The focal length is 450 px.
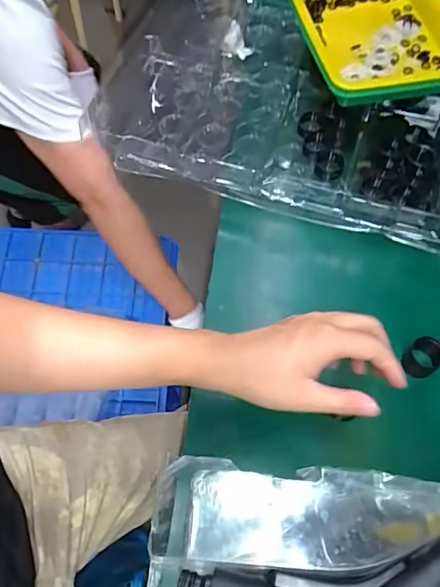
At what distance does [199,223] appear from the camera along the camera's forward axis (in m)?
1.077

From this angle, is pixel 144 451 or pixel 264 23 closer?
pixel 144 451

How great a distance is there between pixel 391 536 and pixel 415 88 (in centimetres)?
48.9

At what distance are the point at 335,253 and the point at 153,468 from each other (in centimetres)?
34.3

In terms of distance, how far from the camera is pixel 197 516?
0.963 feet

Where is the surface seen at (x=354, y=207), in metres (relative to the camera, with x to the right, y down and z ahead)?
(0.148, -0.086, 0.527)

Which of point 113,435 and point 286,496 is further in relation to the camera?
point 113,435

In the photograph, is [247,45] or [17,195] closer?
[247,45]

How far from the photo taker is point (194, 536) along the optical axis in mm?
286

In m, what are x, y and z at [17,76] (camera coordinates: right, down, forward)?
(-0.267, -0.273, 0.668)

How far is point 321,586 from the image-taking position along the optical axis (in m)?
0.269

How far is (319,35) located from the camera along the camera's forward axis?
0.640 meters

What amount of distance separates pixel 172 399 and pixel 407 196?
0.499m

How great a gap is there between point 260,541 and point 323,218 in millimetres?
375

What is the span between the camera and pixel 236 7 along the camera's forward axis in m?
0.723

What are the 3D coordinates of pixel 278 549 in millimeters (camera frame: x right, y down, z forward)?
(40, 175, 280)

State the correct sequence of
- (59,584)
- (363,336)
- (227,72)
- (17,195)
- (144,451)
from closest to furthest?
(363,336) < (59,584) < (144,451) < (227,72) < (17,195)

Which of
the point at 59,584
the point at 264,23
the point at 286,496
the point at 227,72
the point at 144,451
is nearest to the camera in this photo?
the point at 286,496

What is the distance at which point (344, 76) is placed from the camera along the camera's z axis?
0.573 meters

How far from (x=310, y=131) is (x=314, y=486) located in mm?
424

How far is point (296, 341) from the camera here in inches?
13.01

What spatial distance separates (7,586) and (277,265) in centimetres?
43.9

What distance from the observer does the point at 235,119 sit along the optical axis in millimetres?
628
